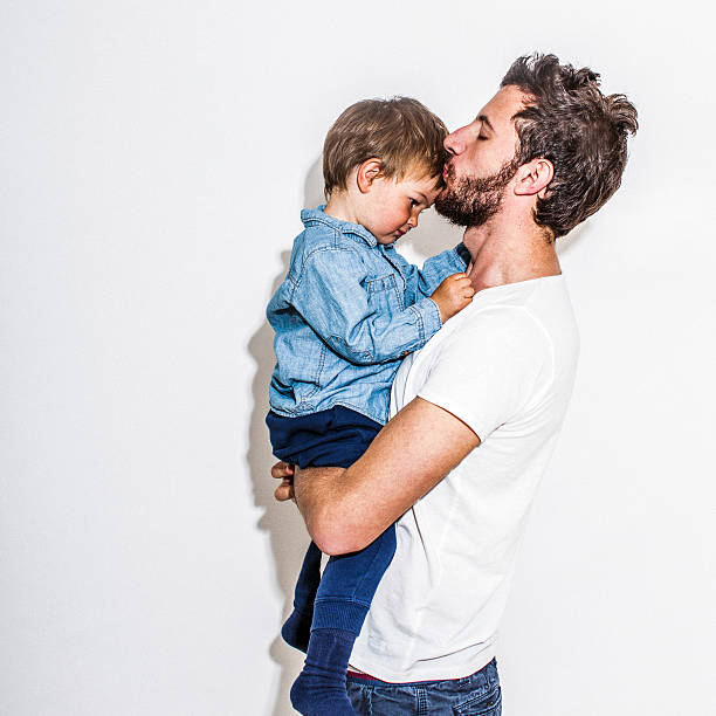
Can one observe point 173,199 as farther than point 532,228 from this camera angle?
Yes

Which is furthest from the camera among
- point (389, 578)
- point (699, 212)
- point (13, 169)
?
point (13, 169)

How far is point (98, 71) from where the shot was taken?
85.6 inches

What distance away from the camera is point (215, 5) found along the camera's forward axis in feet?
6.89

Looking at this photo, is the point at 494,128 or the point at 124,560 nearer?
the point at 494,128

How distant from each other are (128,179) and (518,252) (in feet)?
3.69

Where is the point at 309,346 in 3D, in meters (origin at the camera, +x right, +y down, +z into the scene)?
(-0.09, -0.02, 1.63)

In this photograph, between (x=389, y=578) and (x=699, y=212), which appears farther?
(x=699, y=212)

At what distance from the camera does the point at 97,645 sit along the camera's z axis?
241cm

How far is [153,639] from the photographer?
238 cm

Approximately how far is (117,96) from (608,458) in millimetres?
1526

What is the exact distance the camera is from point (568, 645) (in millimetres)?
2117

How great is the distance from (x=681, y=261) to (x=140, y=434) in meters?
1.43

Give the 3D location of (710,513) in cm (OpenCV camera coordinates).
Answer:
(82, 36, 197)

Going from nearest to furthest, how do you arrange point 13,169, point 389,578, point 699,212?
1. point 389,578
2. point 699,212
3. point 13,169

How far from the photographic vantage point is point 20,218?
225 cm

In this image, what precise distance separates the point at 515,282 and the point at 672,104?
0.70m

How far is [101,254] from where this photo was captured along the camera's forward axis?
7.31 feet

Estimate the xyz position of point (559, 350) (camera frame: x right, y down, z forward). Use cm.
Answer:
(34, -1, 141)

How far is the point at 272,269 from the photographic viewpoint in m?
2.16

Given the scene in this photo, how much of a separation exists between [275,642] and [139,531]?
484mm

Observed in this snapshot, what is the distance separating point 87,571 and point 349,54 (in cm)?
156

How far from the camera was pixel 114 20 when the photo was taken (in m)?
2.15
